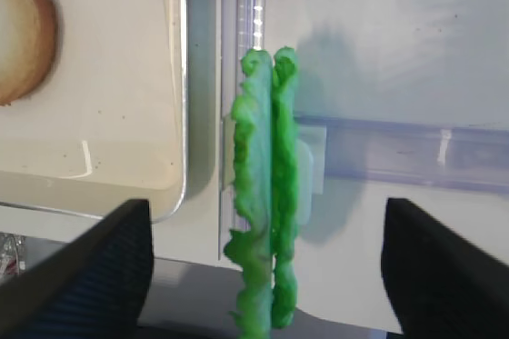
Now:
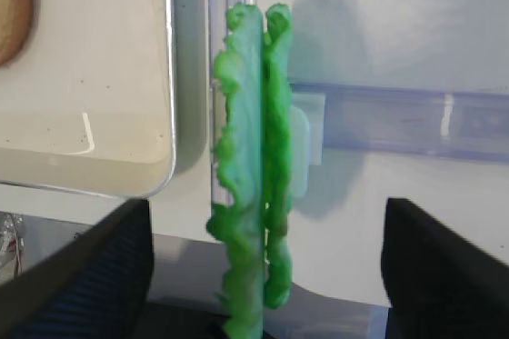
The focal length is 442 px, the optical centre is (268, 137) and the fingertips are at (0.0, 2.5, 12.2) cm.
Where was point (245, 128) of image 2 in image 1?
[259, 164]
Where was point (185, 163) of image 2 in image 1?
[193, 190]
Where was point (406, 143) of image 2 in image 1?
[404, 173]
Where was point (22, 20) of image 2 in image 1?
[45, 56]
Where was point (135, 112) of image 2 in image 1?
[148, 140]
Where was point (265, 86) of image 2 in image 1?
[275, 124]
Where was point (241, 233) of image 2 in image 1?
[255, 257]
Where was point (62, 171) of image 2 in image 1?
[73, 195]
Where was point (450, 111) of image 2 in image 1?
[446, 144]
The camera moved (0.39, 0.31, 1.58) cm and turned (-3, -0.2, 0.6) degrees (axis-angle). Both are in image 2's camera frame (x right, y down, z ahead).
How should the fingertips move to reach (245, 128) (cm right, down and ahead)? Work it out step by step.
Same point in image 1: (259, 164)
Lens distortion: small
Corrected for the turn = (259, 164) rotated by (3, 0.2, -0.6) degrees = (261, 141)
Disparity in x = 261 - 245 = 16 px
Pixels from centre = 261 - 268 = -7 px
Depth = (focal length * move right - pixels from centre * move ahead) / disparity = (442 * 0.39 - (-7) * 1.58) / 16 = (172.38 - (-11.06)) / 16 = 183.44 / 16 = 11.5 cm
Right of the camera = (x - centre x) * depth / focal length = (245 - 268) * 11.5 / 442 = -0.6 cm
Down from the camera = (y - centre y) * depth / focal length = (128 - 137) * 11.5 / 442 = -0.2 cm
From the fingertips = (right, down, depth) - fingertips = (-0.6, -0.2, 11.5) - (0.0, 2.5, 12.2) = (-0.6, -2.7, -0.7) cm
Between the fingers? no
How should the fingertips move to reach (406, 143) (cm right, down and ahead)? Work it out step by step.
Same point in image 1: (404, 173)
Lens distortion: small
Corrected for the turn = (404, 173) rotated by (3, 0.2, -0.6) degrees = (406, 148)
Disparity in y = 148 - 143 = 5 px, too small to triangulate
Depth by eye ≈ 22.6 cm
Right of the camera = (x - centre x) * depth / focal length = (406 - 268) * 22.6 / 442 = 7.1 cm
Down from the camera = (y - centre y) * depth / focal length = (143 - 137) * 22.6 / 442 = 0.3 cm
From the fingertips = (right, down, depth) - fingertips = (7.1, 0.3, 22.6) - (0.0, 2.5, 12.2) = (7.1, -2.2, 10.4) cm
Between the fingers? no
